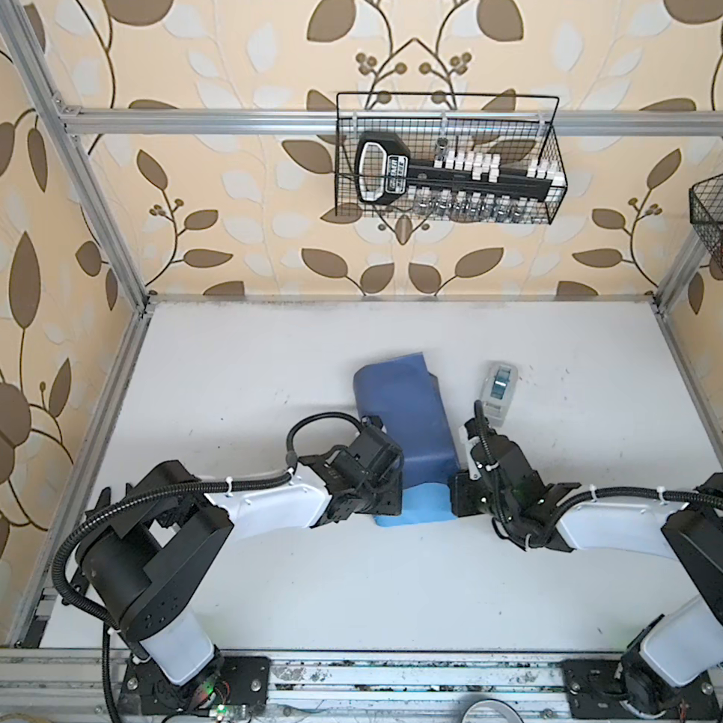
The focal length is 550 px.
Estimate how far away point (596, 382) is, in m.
1.09
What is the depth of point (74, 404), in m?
1.01
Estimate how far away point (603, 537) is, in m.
0.60
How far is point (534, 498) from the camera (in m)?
0.73
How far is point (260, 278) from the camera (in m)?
1.23
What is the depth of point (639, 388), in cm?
108.1
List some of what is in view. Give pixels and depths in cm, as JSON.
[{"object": "aluminium base rail", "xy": [415, 690], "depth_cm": 76.4}]
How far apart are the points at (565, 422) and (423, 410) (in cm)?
28.1
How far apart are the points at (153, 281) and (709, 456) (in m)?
1.18
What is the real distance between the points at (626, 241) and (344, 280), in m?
0.60
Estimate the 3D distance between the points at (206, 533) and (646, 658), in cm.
53.2
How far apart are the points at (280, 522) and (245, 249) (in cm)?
72.6
